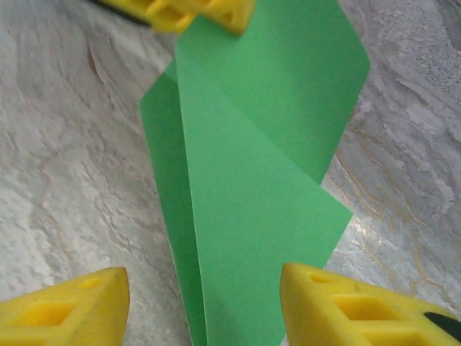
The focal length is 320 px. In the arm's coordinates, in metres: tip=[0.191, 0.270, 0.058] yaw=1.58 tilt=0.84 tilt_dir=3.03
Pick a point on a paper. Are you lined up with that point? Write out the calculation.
Paper: at (248, 111)
Going straight down, the gripper lands at: (197, 283)
Offset right in the picture ~ 0.019 m
Offset up in the picture ~ 0.062 m
Picture right, in the arm's axes = (cos(yaw), sin(yaw)) = (cos(1.58), sin(1.58)) = (-0.009, 1.000)
Picture up, in the arm's axes = (-sin(yaw), cos(yaw)) = (-1.000, -0.009)
Move = offset right * picture right + offset up * picture up = 0.019 * (-0.009, 1.000) + 0.062 * (-1.000, -0.009) = (-0.062, 0.018) m
New position = tip + move = (0.191, 0.270) + (-0.062, 0.018) = (0.129, 0.288) m
Distance to move = sqrt((-0.062)**2 + 0.018**2) = 0.065 m
Lined up (within 0.02 m)? 0.065 >= 0.02, so no
